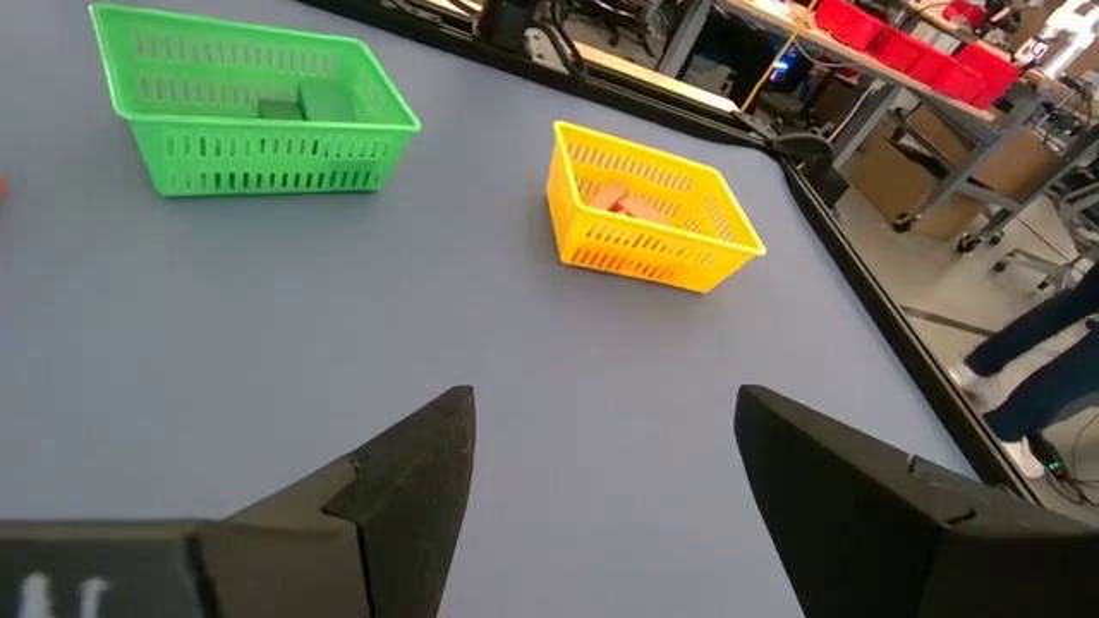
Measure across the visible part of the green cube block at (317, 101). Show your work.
Actual size ≈ 3.3 cm
Edges: (299, 101), (351, 101)
Size in pixels = 351 − 299 = 52 px
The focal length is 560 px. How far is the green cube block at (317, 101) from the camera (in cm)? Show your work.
Depth = focal length × actual size / size in pixels = 560 × 3.3 / 52 = 35.5 cm
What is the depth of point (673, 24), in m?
2.704
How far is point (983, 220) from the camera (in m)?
3.384
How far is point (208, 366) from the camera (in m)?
0.242
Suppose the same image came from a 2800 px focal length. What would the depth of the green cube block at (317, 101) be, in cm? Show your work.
Depth = focal length × actual size / size in pixels = 2800 × 3.3 / 52 = 177.7 cm
